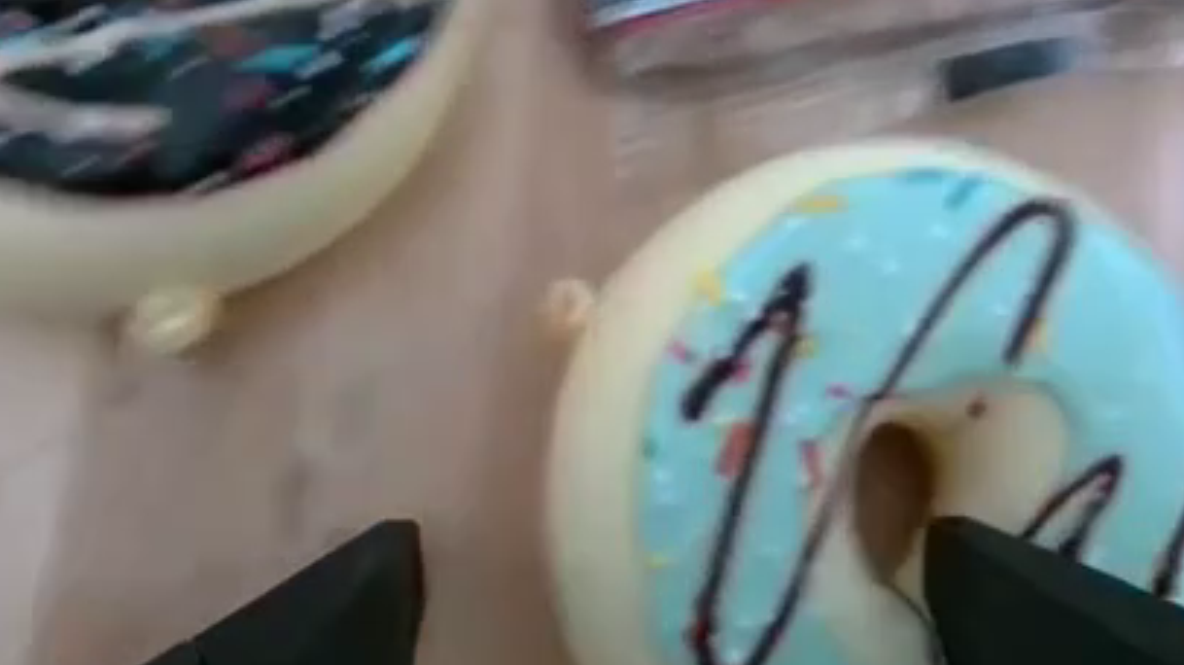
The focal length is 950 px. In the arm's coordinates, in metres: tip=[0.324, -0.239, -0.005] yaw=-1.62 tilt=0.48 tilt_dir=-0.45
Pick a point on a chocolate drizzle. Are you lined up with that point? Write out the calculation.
Chocolate drizzle: at (826, 517)
Spot straight below the gripper: (663, 551)
Error right in the picture: about 0.011 m
Error up in the picture: about 0.005 m
Picture right, in the arm's axes = (cos(yaw), sin(yaw)) = (cos(-1.62), sin(-1.62)) = (-0.049, -0.999)
Picture up, in the arm's axes = (-sin(yaw), cos(yaw)) = (0.999, -0.049)
Move = error right * picture right + error up * picture up = 0.011 * (-0.049, -0.999) + 0.005 * (0.999, -0.049) = (0.004, -0.011) m
New position = tip + move = (0.324, -0.239) + (0.004, -0.011) = (0.328, -0.250) m
Distance to move = sqrt(0.004^2 + (-0.011)^2) = 0.012 m
Lined up (within 0.02 m)? 0.012 < 0.02, so yes
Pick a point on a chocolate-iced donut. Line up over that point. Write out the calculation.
Chocolate-iced donut: at (74, 53)
Spot straight below the gripper: (663, 551)
Error right in the picture: about -0.059 m
Error up in the picture: about 0.046 m
Picture right, in the arm's axes = (cos(yaw), sin(yaw)) = (cos(-1.62), sin(-1.62)) = (-0.049, -0.999)
Picture up, in the arm's axes = (-sin(yaw), cos(yaw)) = (0.999, -0.049)
Move = error right * picture right + error up * picture up = -0.059 * (-0.049, -0.999) + 0.046 * (0.999, -0.049) = (0.049, 0.057) m
New position = tip + move = (0.324, -0.239) + (0.049, 0.057) = (0.373, -0.182) m
Distance to move = sqrt(0.049^2 + 0.057^2) = 0.075 m
Already lined up (within 0.02 m)? 0.075 >= 0.02, so no
